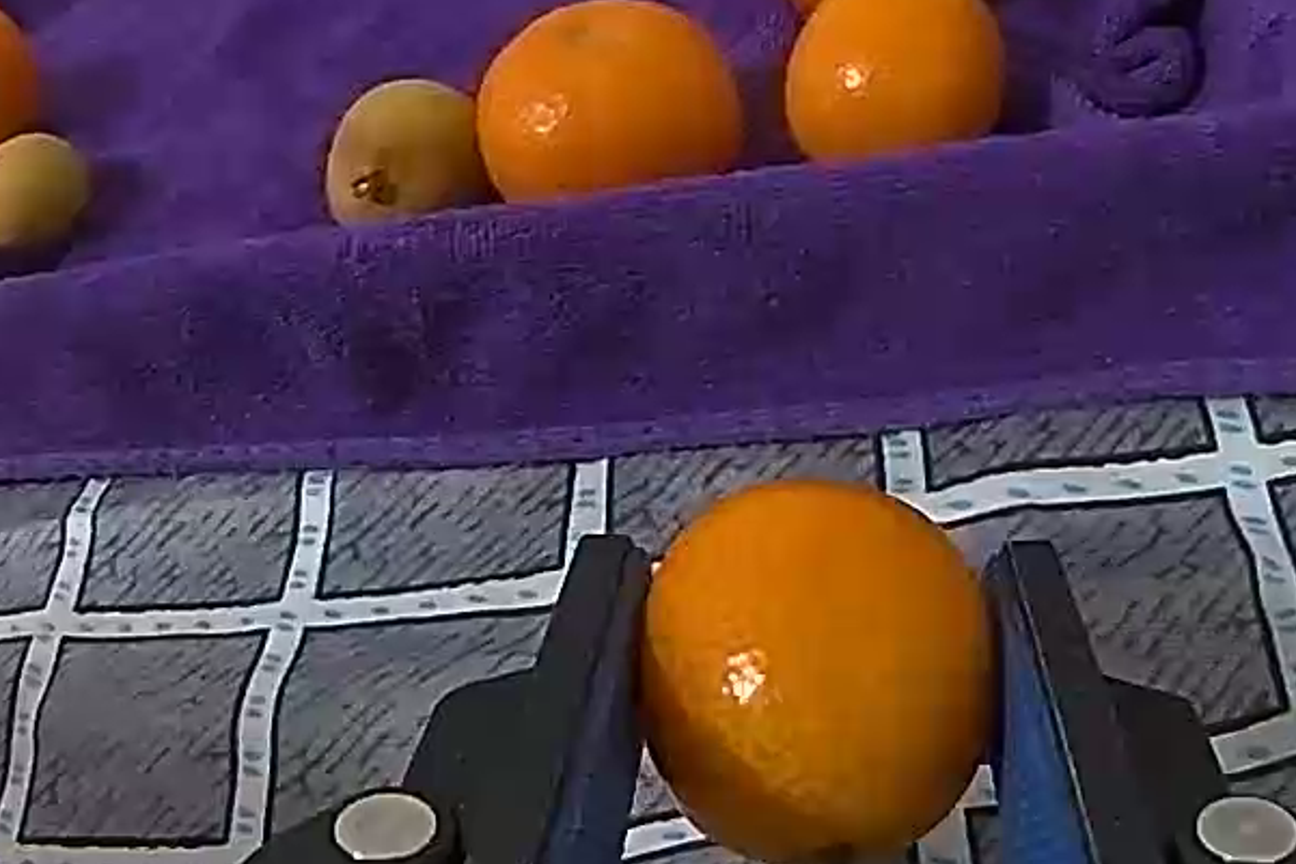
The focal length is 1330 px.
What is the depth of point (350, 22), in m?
0.272
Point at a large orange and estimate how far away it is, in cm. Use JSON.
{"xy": [820, 636], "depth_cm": 10.0}
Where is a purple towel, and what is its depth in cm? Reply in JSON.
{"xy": [1217, 188], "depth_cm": 15.2}
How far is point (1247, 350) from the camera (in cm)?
16.0
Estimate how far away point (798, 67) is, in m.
0.194
